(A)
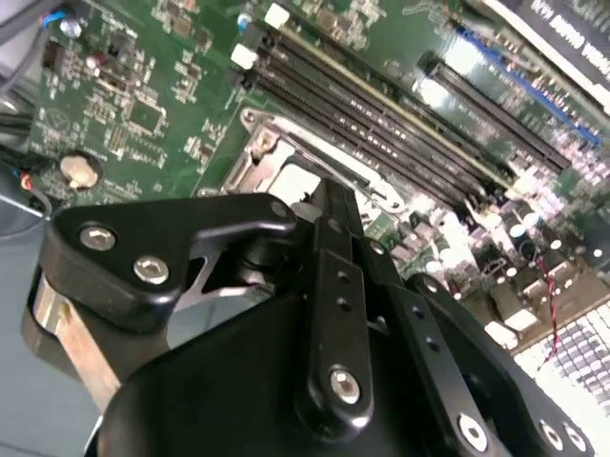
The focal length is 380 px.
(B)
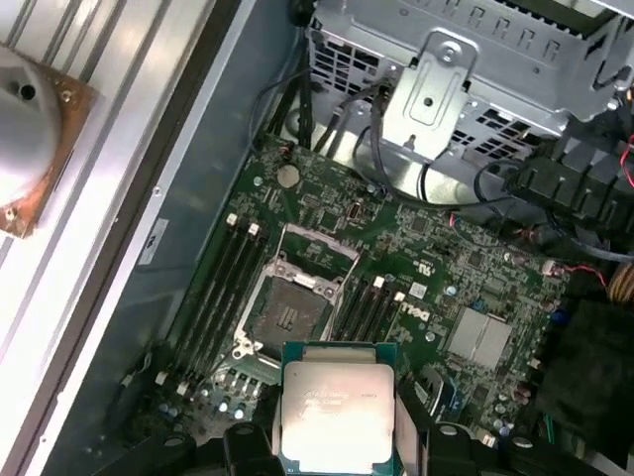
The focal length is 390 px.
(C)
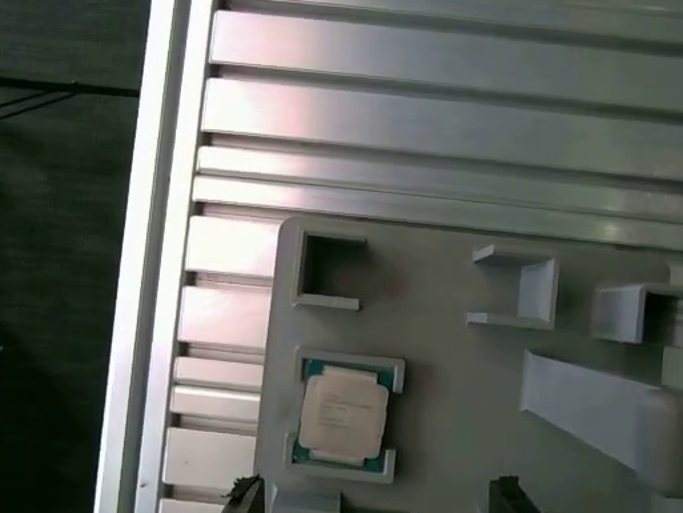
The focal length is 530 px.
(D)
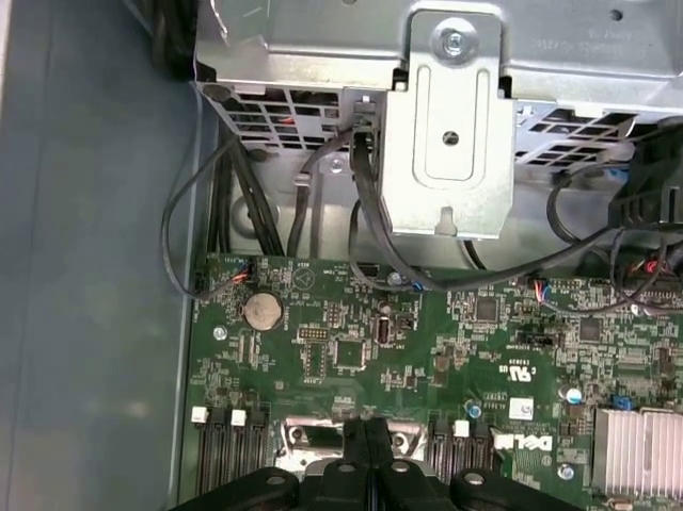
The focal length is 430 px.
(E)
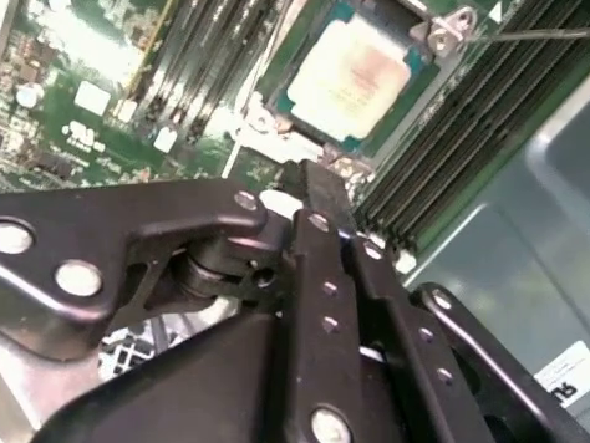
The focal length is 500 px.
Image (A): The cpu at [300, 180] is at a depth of 20.1cm.
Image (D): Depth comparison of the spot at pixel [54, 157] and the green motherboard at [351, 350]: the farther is the green motherboard at [351, 350].
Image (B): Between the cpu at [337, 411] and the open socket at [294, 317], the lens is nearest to the cpu.
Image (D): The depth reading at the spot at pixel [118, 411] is 16.4cm.
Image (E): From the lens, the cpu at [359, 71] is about 21.3cm away.
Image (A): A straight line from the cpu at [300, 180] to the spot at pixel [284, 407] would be 14.9cm long.
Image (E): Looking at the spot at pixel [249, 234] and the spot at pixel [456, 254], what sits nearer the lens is the spot at pixel [249, 234].
